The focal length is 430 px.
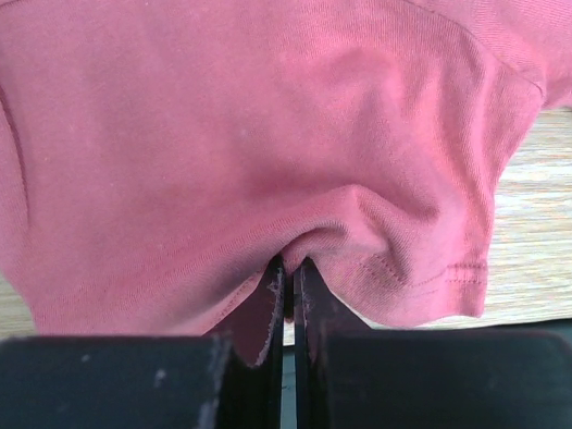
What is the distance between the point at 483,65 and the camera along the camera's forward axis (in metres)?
0.145

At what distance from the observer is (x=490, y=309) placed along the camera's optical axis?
0.181 m

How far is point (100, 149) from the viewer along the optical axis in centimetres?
14.2

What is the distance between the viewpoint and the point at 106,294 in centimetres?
14.8

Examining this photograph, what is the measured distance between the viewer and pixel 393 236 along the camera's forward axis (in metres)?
0.149

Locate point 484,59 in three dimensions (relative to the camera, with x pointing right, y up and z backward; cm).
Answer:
(6.9, 5.4, -14.5)

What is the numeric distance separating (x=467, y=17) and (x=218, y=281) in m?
0.124

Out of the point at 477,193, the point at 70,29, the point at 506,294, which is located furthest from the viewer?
the point at 506,294

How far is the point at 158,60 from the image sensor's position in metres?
0.137

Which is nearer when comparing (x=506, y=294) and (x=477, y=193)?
(x=477, y=193)

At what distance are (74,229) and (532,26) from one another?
0.570 ft

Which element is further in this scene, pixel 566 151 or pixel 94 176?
pixel 566 151

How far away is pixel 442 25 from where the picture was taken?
143 millimetres

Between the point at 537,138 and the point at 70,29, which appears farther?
the point at 537,138

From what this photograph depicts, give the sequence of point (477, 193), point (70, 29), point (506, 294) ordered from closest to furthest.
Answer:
point (70, 29), point (477, 193), point (506, 294)

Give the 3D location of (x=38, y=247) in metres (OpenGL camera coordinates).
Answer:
(-0.084, -0.011, -0.147)

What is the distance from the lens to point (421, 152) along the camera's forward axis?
14.8cm

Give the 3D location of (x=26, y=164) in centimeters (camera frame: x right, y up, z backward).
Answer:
(-8.5, 1.6, -14.2)

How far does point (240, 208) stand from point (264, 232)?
13 millimetres

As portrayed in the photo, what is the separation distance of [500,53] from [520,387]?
0.479 ft

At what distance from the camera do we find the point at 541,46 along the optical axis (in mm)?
149

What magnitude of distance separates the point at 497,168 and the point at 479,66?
3.8cm

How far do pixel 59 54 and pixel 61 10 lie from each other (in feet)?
0.043
